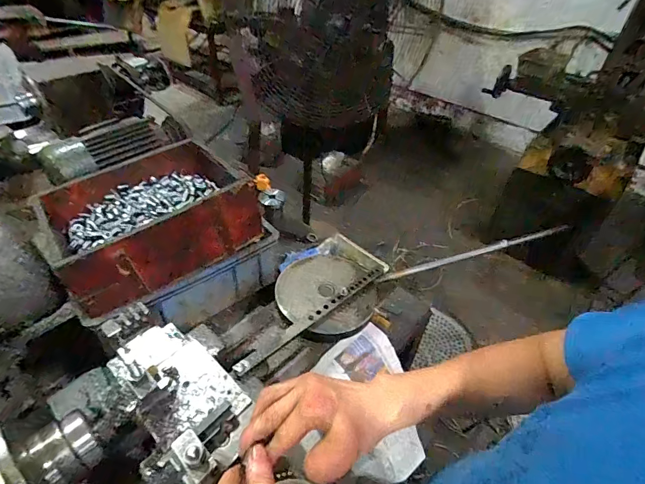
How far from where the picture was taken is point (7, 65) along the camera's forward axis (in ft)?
7.07

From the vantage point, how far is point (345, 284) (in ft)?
2.32

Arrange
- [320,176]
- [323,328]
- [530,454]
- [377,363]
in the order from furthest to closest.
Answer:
[320,176], [377,363], [323,328], [530,454]

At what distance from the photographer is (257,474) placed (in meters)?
0.30

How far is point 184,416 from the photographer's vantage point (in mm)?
478

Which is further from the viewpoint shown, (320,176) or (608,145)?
(320,176)

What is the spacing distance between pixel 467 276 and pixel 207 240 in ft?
4.98

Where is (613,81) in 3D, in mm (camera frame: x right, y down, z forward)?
(1312, -721, 1692)

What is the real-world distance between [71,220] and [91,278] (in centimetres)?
21.5

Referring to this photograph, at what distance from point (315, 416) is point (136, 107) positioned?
1232mm

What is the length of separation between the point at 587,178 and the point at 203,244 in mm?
1707

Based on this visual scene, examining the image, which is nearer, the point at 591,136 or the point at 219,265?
the point at 219,265

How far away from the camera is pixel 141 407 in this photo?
47.7cm

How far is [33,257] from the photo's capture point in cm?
60.7

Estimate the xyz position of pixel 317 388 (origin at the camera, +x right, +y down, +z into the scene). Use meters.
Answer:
(-0.004, 0.126, 0.322)

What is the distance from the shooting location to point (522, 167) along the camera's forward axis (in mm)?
1931

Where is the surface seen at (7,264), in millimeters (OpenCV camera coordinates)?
(-487, 36, 581)

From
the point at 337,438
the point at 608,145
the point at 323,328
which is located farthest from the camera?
the point at 608,145

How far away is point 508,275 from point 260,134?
1.90 m

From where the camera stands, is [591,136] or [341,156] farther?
[341,156]

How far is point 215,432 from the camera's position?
45.5cm

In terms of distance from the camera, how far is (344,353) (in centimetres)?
73.7

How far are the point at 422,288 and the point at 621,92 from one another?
1.27 m
